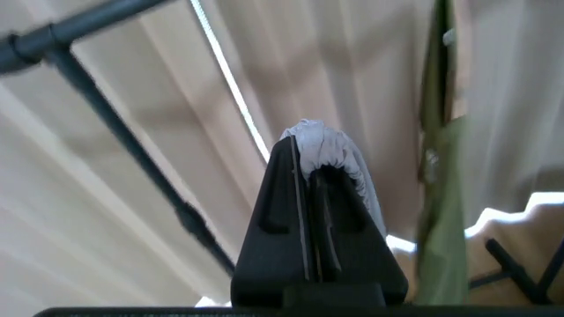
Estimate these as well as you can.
The camera's distance to the spot at pixel (107, 166) comes out to 648 millimeters.
The camera's distance to the spot at pixel (544, 68) comes out to 632 millimeters.
The camera's distance to the spot at pixel (534, 68) comes out to 629 millimeters.
The camera's distance to the spot at pixel (85, 47) comes out to 470 millimeters.
The camera's distance to the spot at pixel (63, 191) comes out to 673 millimeters.
The camera's distance to the spot at pixel (227, 15) comes out to 473 millimeters.
